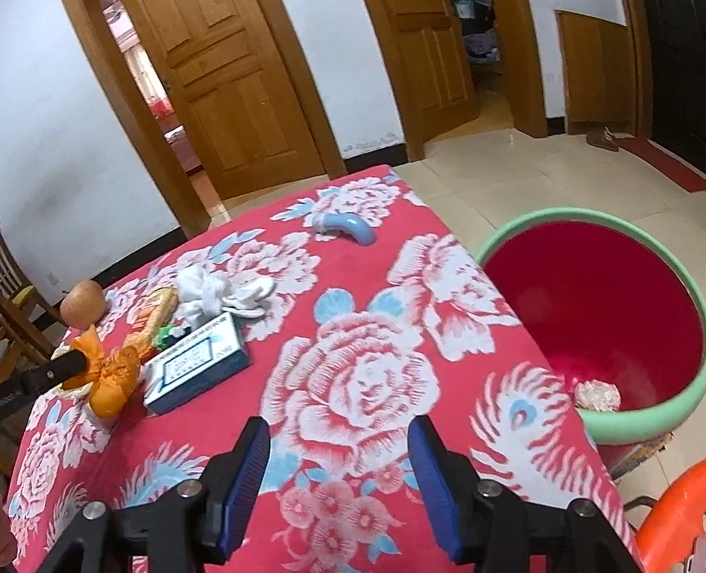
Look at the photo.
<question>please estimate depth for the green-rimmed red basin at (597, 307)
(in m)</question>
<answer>About 0.335 m.</answer>
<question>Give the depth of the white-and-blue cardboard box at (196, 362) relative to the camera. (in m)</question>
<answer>That's 0.224 m.</answer>
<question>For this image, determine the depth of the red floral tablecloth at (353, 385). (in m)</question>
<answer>Depth: 0.201 m.</answer>
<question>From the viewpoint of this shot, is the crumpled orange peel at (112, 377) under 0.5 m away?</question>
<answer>Yes.</answer>
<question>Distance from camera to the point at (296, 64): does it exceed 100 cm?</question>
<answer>Yes.</answer>
